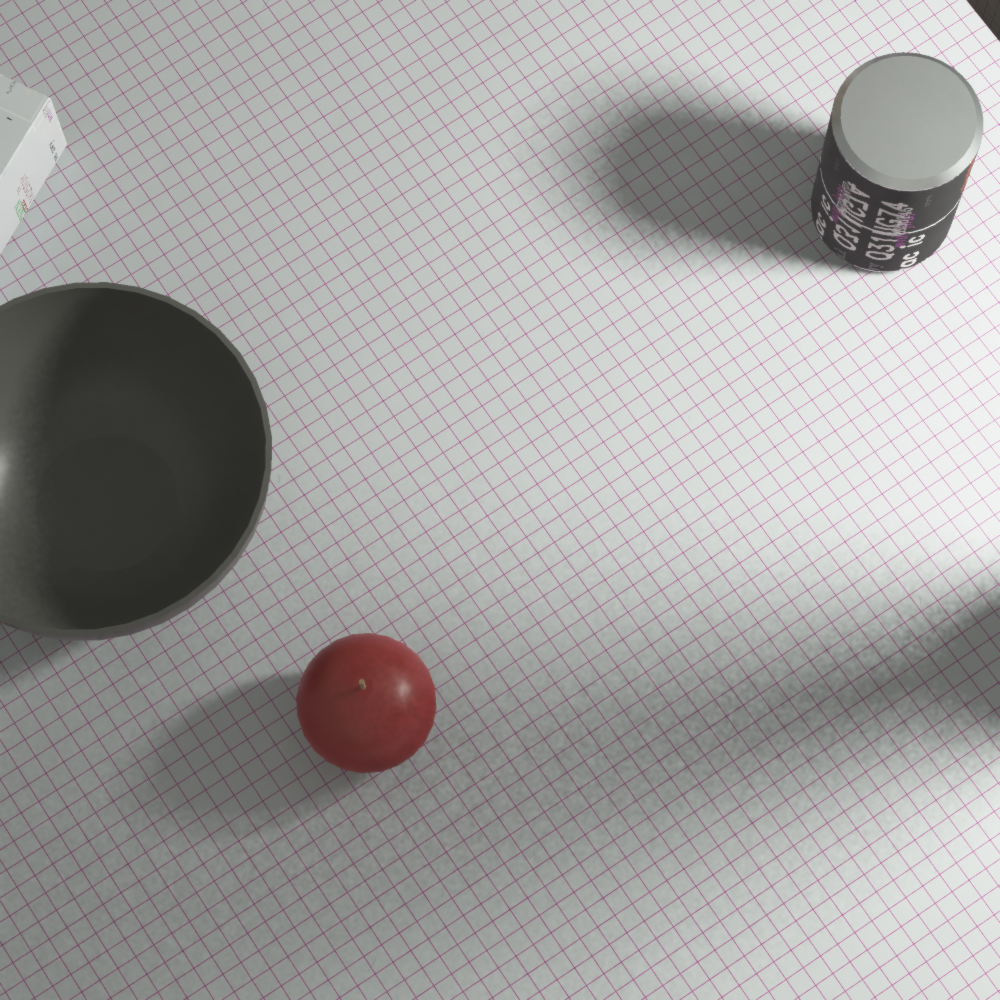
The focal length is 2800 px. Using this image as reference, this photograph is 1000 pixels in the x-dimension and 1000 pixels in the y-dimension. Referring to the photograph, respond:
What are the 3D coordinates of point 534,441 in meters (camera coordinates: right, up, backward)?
(0.018, 0.030, -1.423)

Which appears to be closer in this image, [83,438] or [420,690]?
[420,690]

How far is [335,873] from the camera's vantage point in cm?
135.5

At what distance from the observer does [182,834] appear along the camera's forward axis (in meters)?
1.36

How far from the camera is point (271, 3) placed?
1.50 meters

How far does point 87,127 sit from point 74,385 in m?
0.15

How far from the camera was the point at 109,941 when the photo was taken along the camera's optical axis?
4.415 feet

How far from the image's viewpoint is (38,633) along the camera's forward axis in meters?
1.32

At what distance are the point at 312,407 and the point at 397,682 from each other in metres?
0.18

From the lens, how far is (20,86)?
1.42m

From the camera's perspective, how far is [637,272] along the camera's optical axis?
1.45m

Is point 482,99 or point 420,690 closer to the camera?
point 420,690

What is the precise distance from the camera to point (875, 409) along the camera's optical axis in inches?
56.18

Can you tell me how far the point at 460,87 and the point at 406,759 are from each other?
37.2 centimetres

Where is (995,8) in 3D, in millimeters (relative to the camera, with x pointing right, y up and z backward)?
(353, 350, -1990)

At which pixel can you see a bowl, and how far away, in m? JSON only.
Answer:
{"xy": [121, 460], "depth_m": 1.417}

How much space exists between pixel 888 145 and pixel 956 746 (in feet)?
0.97
